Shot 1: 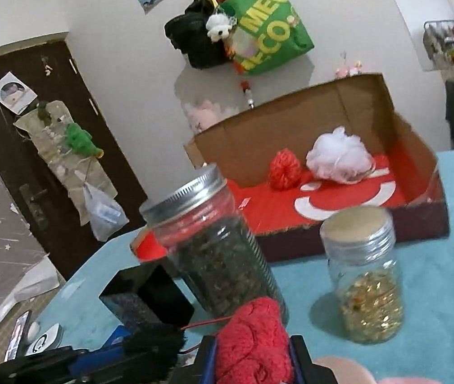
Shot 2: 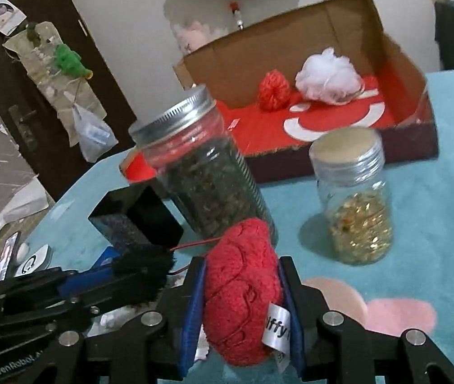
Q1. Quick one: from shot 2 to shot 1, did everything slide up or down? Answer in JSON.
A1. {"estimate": "down"}

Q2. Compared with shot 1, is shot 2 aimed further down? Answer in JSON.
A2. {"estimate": "yes"}

